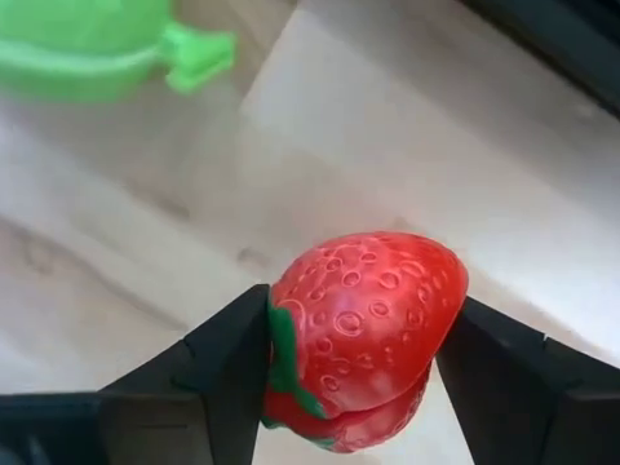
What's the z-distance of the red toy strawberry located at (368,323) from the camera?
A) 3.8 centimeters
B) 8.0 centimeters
B) 8.0 centimeters
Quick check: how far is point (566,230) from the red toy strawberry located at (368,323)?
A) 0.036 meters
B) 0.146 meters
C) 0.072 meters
C) 0.072 meters
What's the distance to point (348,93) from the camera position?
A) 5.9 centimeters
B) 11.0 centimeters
B) 11.0 centimeters
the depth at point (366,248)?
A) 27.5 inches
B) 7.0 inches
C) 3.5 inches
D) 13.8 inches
C) 3.5 inches
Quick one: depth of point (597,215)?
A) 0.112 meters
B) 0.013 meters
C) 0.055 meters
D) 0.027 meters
A) 0.112 meters
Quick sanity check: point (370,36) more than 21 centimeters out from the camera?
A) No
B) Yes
A) No
